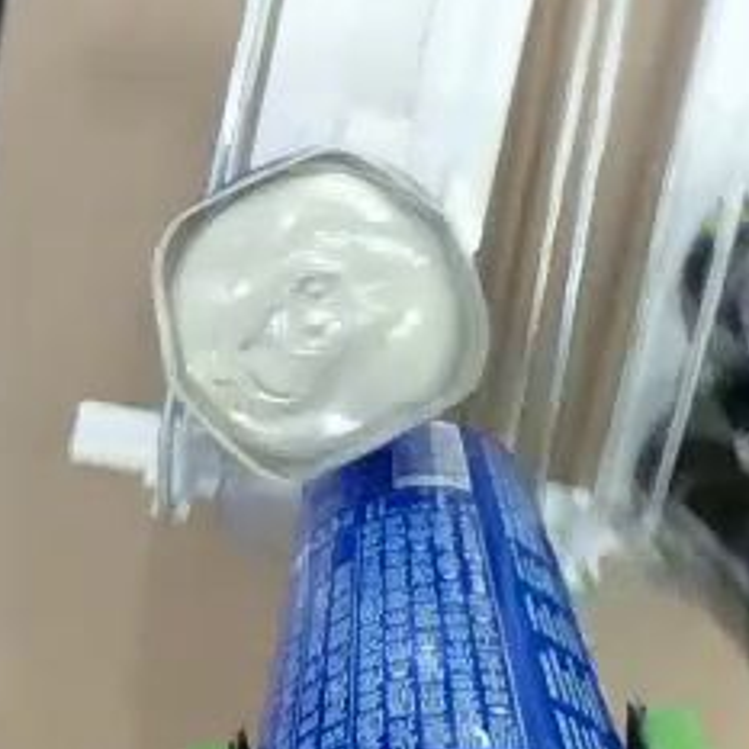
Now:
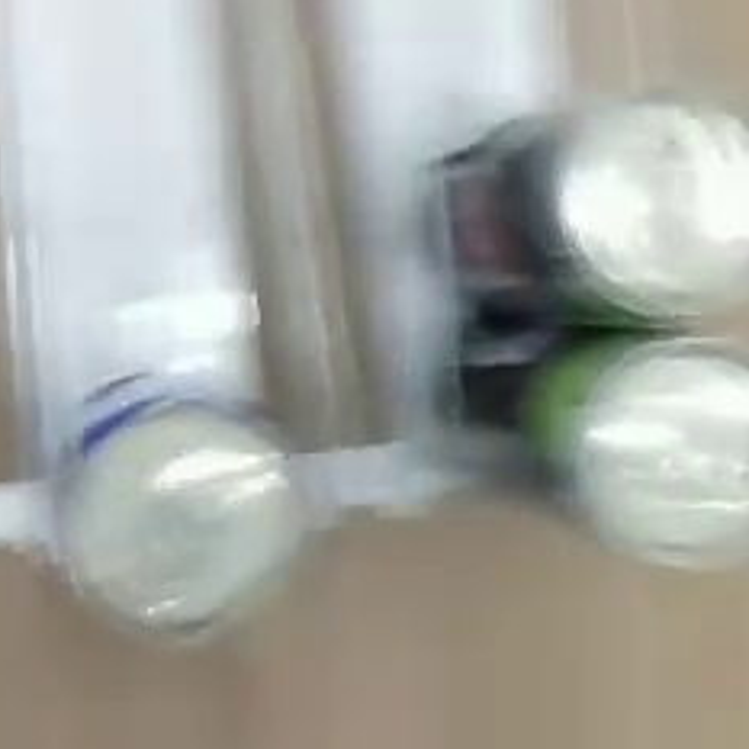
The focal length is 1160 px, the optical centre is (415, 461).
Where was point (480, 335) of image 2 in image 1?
[719, 411]
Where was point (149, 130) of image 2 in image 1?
[418, 65]
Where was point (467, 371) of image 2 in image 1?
[689, 442]
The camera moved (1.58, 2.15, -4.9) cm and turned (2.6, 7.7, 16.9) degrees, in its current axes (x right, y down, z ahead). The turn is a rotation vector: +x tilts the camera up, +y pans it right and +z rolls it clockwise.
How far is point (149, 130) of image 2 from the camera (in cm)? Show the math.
In image 1: (418, 65)
Lens distortion: too large to triangulate
Depth by eye: about 35.5 cm
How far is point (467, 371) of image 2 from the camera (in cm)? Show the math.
In image 1: (689, 442)
Lens distortion: small
Corrected for the turn = (689, 442) rotated by (-2.6, -7.7, -16.9) degrees = (521, 439)
Shift in y = 439 - 371 = 68 px
Pixels from centre = 439 - 461 = -22 px
Depth = (focal length * move down - pixels from centre * move ahead) / shift = (1160 * 2.15 - (-22) * (-4.9)) / 68 = (2494 - 107.8) / 68 = 2386.2 / 68 = 35.1 cm
